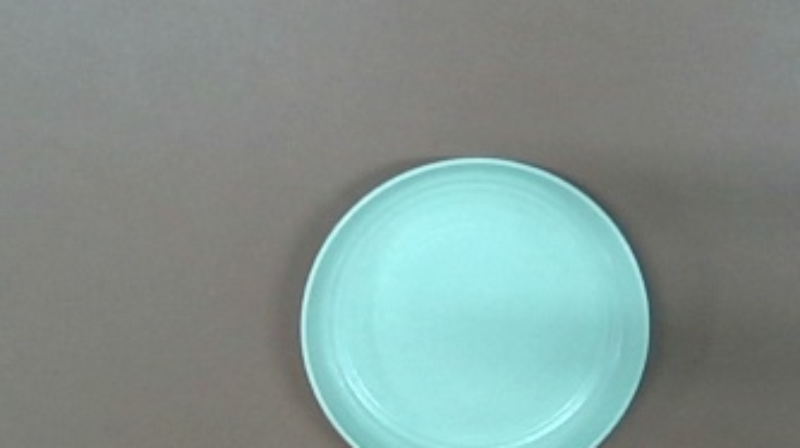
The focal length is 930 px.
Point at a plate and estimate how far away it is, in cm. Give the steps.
Location: (475, 303)
Endpoints: (302, 327), (647, 327)
Span in pixels = 647 - 302 = 345 px
True span: about 19.9 cm
Distance from the camera = focal length * true span / span in pixels = 930 * 19.9 / 345 = 53.6 cm
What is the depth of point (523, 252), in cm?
54.9
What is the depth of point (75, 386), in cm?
56.6
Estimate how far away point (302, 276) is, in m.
0.56
